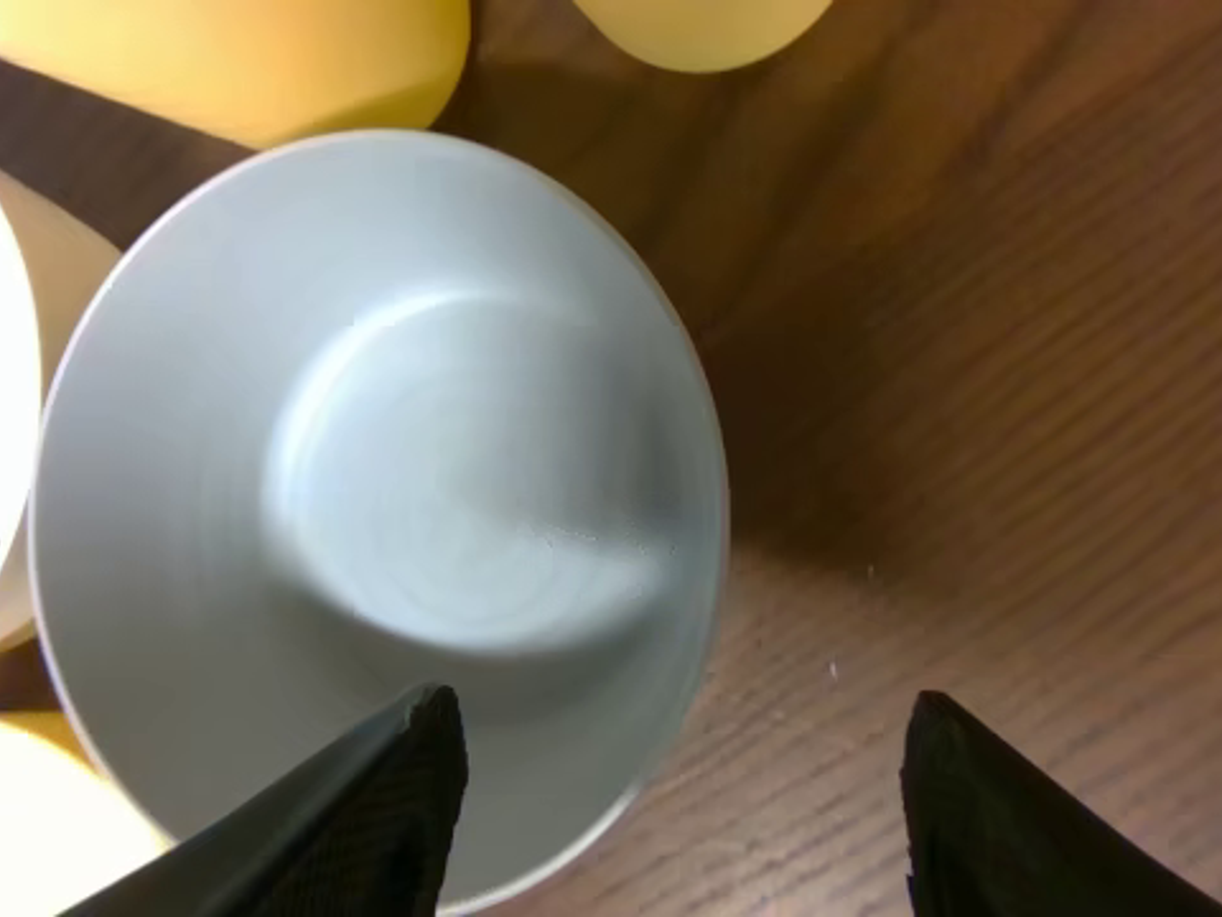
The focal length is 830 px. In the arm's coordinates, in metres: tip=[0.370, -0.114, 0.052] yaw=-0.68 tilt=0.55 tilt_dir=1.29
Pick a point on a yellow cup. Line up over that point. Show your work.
Yellow cup: at (268, 72)
Spot straight below the gripper: (748, 663)
Gap right in the image ≈ -0.073 m
Gap up in the image ≈ 0.100 m
Image right, in the arm's axes = (cos(yaw), sin(yaw)) = (cos(-0.68), sin(-0.68)) = (0.778, -0.629)
Image up, in the arm's axes = (-sin(yaw), cos(yaw)) = (0.629, 0.778)
Move = gap right × image right + gap up × image up = -0.073 × (0.778, -0.629) + 0.100 × (0.629, 0.778) = (0.006, 0.124) m
Target = tip + move = (0.370, -0.114) + (0.006, 0.124) = (0.376, 0.010) m
Distance to move = √(0.006² + 0.124²) = 0.124 m
Lined up already (within 0.02 m)? 0.124 ≥ 0.02, so no
